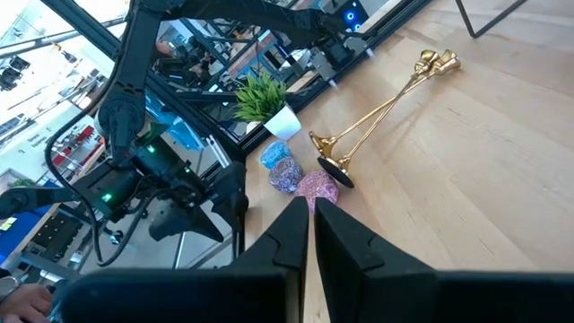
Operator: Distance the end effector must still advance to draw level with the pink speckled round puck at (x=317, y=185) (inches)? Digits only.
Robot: 11.2
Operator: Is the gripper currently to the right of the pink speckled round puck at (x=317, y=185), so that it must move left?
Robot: No.
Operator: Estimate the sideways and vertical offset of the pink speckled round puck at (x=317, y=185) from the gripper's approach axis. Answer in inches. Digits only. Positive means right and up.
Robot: 1.4, -5.0
